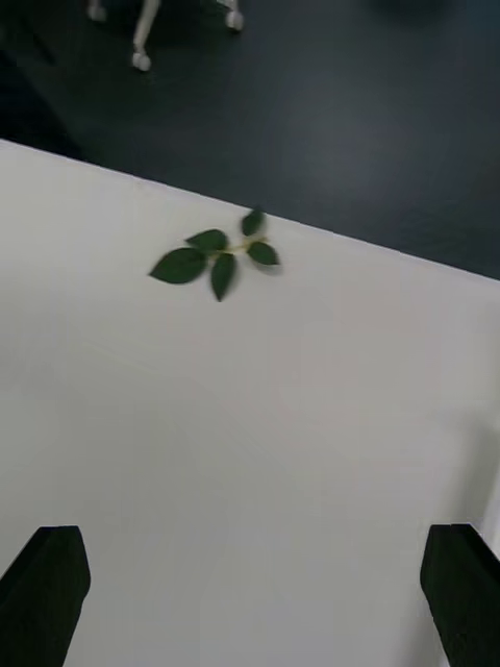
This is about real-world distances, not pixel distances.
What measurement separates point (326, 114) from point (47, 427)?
1400mm

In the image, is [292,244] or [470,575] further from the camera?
[292,244]

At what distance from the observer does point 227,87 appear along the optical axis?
5.074ft

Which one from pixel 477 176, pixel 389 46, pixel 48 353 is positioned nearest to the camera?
pixel 48 353

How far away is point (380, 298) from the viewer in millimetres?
444

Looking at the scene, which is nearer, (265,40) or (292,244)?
(292,244)

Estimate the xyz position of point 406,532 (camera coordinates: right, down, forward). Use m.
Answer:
(0.151, 0.183, 0.377)

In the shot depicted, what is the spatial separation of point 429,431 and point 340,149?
1.23m

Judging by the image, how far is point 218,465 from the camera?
0.43 meters

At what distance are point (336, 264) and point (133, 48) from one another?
1766 mm

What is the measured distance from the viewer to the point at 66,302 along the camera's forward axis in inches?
20.57

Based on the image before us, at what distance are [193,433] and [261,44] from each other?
1.67 meters

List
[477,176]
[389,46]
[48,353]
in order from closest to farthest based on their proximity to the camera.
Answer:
[48,353] < [477,176] < [389,46]

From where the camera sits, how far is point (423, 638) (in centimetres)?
35.2

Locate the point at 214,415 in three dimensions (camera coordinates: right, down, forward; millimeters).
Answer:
(-33, 87, 444)

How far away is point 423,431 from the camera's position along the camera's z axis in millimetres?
398

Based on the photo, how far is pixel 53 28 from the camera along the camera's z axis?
1.84 metres

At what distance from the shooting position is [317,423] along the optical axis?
42.0cm

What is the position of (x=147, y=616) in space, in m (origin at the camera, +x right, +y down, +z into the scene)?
(-0.096, 0.278, 0.400)

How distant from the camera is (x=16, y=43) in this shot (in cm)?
185.3

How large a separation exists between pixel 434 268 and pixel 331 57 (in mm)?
1417

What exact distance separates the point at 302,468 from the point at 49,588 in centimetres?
35.3

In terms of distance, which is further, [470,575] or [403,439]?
[403,439]
